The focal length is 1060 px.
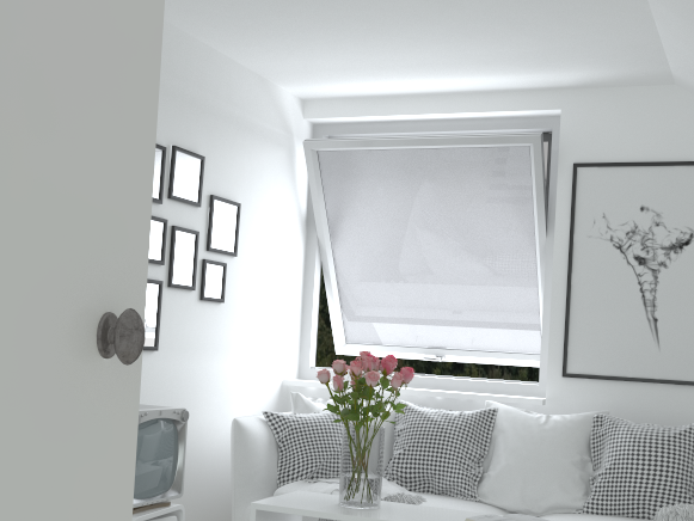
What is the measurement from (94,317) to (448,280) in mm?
5222

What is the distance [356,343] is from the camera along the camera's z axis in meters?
6.31

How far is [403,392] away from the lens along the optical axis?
18.2 ft

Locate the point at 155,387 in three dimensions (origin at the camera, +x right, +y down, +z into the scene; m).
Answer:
(-0.84, 0.56, 4.59)

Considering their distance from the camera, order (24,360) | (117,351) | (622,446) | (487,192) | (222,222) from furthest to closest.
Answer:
1. (487,192)
2. (222,222)
3. (622,446)
4. (117,351)
5. (24,360)

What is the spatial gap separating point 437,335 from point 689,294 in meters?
1.48

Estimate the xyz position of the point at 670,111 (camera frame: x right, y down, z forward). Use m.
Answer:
(1.57, -0.72, 5.28)

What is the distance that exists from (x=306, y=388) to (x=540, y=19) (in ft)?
8.00

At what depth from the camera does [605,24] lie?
14.5ft

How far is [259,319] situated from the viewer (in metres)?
5.53

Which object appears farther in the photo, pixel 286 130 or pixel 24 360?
pixel 286 130

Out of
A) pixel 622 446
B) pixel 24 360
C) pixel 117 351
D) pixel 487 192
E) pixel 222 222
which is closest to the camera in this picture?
pixel 24 360

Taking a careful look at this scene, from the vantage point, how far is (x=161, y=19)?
2.68 feet

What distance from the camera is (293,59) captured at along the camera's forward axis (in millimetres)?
5142

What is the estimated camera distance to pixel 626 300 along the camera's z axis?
526cm

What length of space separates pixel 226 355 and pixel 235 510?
800mm

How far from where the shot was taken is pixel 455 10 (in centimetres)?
431

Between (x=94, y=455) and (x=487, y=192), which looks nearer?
(x=94, y=455)

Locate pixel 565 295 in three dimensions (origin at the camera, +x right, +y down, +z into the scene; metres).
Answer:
(1.09, 0.18, 5.38)

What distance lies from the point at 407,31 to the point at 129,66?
3951 mm

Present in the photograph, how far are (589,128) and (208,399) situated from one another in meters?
2.33

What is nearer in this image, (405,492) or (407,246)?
(405,492)

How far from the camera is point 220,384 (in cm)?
514
